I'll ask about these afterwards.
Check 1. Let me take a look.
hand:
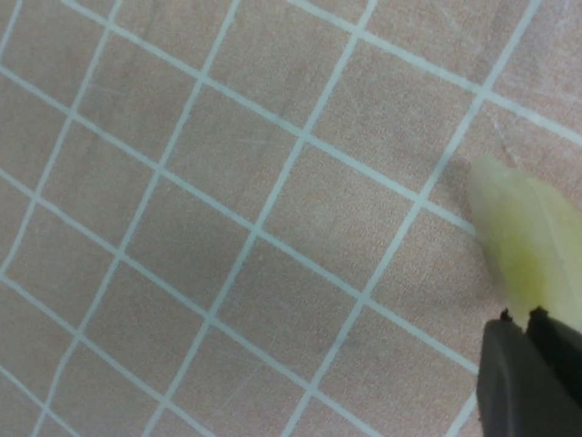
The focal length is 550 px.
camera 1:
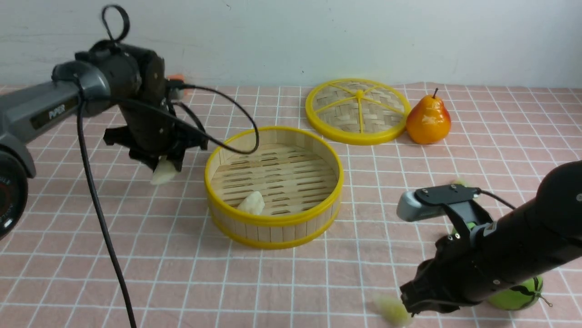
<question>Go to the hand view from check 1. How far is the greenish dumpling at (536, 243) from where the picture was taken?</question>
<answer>161 mm</answer>
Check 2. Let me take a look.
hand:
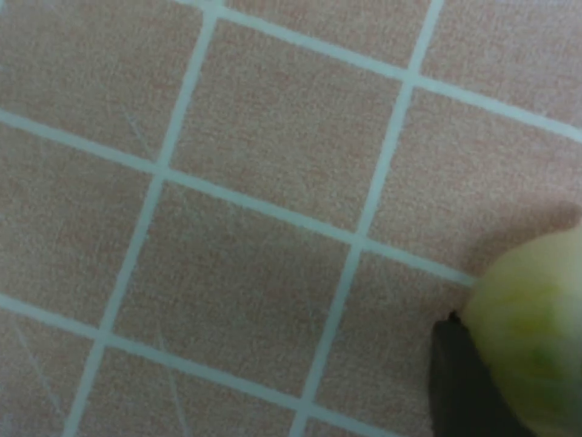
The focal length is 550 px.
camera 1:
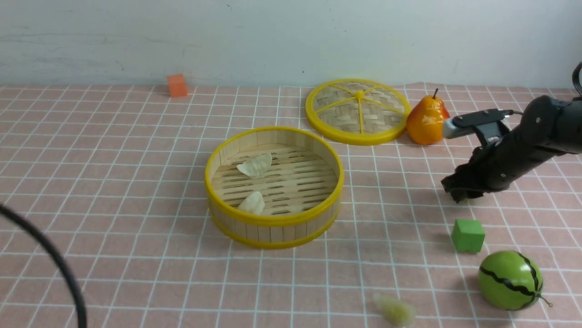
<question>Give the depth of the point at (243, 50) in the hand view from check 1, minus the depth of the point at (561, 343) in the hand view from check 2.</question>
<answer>99 mm</answer>
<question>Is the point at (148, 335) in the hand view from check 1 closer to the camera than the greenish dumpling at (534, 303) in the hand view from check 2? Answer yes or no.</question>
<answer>No</answer>
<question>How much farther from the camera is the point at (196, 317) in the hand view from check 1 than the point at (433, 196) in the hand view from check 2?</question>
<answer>91 mm</answer>
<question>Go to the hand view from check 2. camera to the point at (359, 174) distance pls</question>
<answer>134 mm</answer>
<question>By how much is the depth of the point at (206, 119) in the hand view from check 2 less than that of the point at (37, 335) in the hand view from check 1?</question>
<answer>117 mm</answer>
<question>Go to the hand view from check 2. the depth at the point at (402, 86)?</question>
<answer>135 mm</answer>
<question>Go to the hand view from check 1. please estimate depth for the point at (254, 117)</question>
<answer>214 mm</answer>
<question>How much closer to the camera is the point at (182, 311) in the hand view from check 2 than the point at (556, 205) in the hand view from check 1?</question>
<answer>32 mm</answer>
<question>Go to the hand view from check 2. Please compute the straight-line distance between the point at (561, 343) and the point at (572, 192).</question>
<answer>38 mm</answer>
